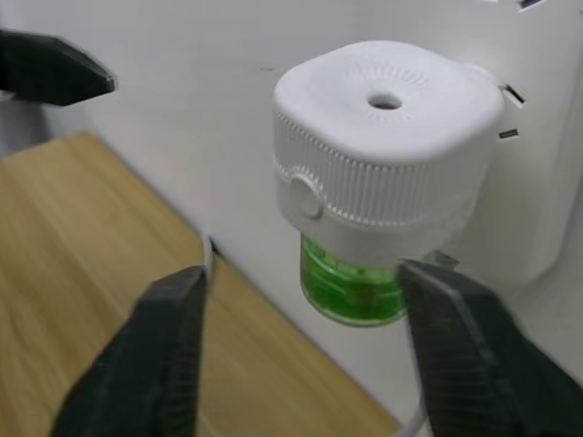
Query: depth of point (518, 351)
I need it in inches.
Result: 2.8 in or so.
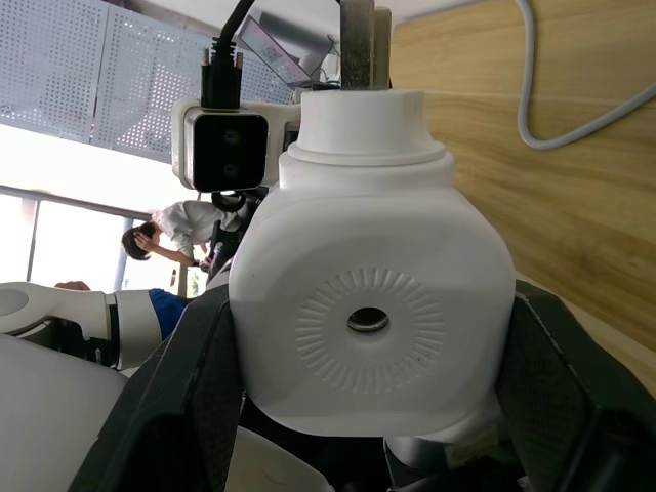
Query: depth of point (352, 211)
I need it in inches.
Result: 2.8 in or so.
